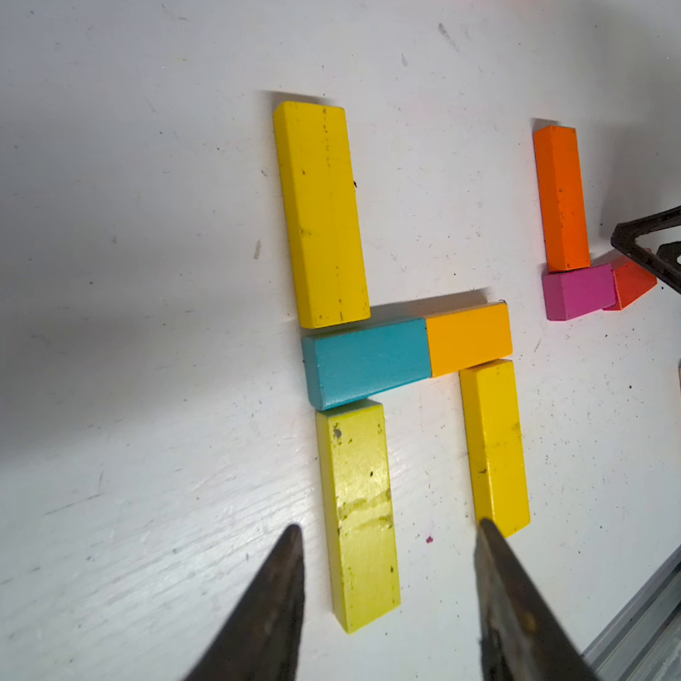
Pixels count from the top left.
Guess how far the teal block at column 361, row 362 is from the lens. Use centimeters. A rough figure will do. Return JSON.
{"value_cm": 19}

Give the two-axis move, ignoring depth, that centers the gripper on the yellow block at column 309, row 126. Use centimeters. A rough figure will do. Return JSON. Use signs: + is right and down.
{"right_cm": -3, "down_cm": -7}

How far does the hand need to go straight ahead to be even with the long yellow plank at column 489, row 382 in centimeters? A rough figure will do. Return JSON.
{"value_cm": 12}

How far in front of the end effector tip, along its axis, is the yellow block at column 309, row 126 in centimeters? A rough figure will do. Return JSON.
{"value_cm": 13}

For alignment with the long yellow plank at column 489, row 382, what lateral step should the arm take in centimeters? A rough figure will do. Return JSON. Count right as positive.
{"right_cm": 6}

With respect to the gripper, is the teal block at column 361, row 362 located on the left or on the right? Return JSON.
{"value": "left"}

